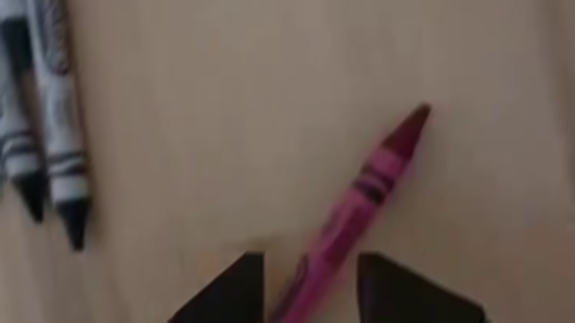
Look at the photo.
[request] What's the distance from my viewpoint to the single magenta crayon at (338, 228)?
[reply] I'd say 11.8 centimeters.
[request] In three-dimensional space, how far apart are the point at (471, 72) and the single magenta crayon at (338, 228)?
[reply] Roughly 4.7 centimeters.
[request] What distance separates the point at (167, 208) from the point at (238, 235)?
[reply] They're about 2.0 centimeters apart.
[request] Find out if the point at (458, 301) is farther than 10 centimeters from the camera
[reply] No
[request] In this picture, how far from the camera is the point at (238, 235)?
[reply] It's about 12.8 centimeters away.
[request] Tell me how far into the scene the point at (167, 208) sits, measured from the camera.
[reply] Somewhere near 13.1 centimeters.
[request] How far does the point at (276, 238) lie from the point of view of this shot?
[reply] That's 12.6 centimeters.
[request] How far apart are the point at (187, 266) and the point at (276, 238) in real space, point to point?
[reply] Best guess: 2.4 centimeters.
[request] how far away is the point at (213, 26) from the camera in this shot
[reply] Depth: 12.9 centimeters.
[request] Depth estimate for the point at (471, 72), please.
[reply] Close to 11.9 centimeters.
